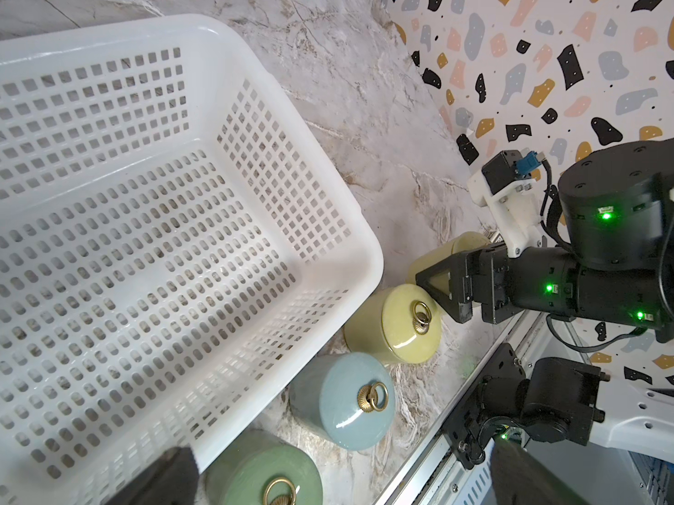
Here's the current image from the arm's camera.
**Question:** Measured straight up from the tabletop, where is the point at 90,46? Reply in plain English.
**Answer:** Relative to the tabletop, the height of the point at 90,46 is 10.6 centimeters.

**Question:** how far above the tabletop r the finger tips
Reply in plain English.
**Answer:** The tool tip's height over the tabletop is 24.0 centimeters.

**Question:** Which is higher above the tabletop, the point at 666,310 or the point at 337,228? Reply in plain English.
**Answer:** The one that's higher is the point at 666,310.

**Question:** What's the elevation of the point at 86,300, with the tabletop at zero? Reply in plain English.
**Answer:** The point at 86,300 is 0.0 centimeters above the tabletop.

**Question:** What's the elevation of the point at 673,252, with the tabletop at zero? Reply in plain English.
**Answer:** The point at 673,252 is 27.5 centimeters above the tabletop.

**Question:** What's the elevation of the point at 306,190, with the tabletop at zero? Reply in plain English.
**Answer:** Measured up from the tabletop, the point at 306,190 is at 8.3 centimeters.

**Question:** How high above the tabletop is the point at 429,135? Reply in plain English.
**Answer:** The point at 429,135 is 0.0 centimeters above the tabletop.

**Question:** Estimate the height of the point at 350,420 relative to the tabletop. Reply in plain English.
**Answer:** Relative to the tabletop, the height of the point at 350,420 is 9.0 centimeters.

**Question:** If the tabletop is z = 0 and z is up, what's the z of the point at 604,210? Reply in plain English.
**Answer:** The point at 604,210 is 25.7 centimeters above the tabletop.

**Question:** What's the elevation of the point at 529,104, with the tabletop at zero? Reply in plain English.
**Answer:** The point at 529,104 is 10.1 centimeters above the tabletop.

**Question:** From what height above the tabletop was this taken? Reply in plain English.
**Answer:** The lens's height over the tabletop is 33.1 centimeters.

